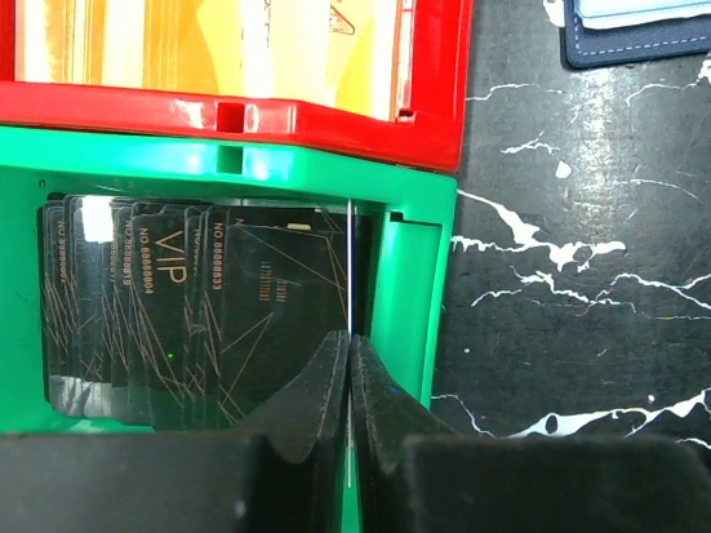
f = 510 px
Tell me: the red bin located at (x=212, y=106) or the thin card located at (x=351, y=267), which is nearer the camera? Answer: The red bin
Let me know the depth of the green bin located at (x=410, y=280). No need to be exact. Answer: 16 centimetres
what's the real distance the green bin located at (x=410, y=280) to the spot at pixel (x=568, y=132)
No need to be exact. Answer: 8 centimetres
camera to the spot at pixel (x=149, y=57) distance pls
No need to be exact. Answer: 18 centimetres
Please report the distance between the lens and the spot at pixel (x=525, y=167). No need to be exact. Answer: 19 centimetres
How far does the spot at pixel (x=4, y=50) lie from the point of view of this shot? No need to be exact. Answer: 19 centimetres
